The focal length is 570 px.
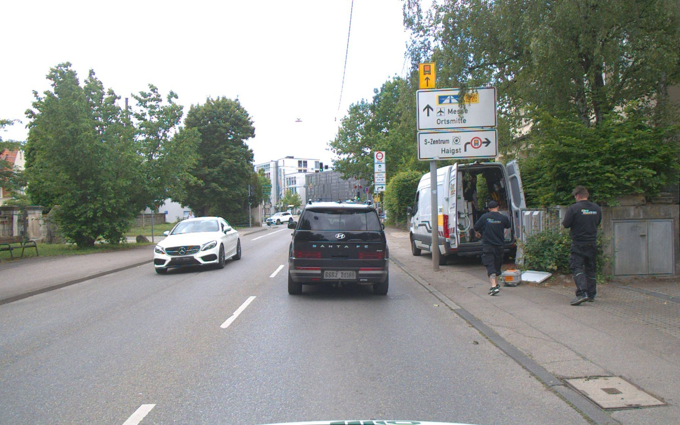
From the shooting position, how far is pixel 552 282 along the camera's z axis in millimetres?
11143

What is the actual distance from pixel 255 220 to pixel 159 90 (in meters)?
42.4

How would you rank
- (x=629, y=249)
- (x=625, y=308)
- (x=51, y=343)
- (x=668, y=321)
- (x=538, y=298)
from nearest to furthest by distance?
(x=51, y=343) < (x=668, y=321) < (x=625, y=308) < (x=538, y=298) < (x=629, y=249)

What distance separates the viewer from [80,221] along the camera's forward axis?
76.4 feet

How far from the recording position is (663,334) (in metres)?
6.69

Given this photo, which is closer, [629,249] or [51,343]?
[51,343]

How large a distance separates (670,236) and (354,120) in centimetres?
4317

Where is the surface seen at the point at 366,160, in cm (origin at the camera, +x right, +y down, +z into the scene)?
(175, -396, 4857)

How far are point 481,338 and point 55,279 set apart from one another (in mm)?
11667

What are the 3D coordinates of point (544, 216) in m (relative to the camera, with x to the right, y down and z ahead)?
(4.53, 0.17, 13.04)

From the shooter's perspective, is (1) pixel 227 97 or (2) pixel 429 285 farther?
(1) pixel 227 97

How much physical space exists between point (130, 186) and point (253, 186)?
38.0 metres

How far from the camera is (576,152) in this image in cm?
1158

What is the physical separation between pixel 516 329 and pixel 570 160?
573 centimetres

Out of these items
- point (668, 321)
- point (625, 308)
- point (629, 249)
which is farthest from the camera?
point (629, 249)

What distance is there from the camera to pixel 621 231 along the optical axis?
11246 mm

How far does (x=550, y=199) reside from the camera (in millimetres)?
12703

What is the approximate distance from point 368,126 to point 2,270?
39354 millimetres

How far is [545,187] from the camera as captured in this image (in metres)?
13.0

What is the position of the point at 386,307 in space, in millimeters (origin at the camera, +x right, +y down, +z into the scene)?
(673, 1548, 9465)

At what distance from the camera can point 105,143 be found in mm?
24760

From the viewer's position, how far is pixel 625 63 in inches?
485

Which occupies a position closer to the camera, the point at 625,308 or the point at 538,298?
the point at 625,308
